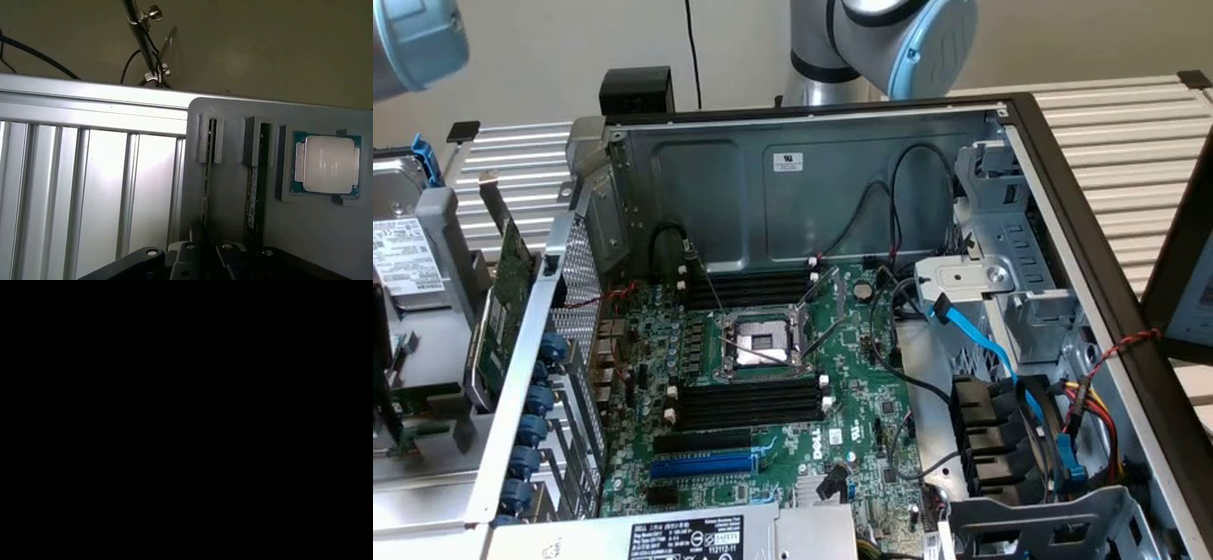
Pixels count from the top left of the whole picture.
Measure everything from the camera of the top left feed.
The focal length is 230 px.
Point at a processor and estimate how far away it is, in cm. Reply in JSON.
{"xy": [329, 163], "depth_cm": 16.8}
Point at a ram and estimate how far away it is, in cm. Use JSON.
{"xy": [205, 174], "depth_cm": 17.3}
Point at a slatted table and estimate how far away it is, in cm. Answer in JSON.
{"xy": [99, 174], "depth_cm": 18.3}
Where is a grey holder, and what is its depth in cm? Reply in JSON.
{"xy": [232, 192], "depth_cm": 17.8}
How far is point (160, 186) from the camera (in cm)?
18.5
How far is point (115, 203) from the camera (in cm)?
18.3
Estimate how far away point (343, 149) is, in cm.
16.9
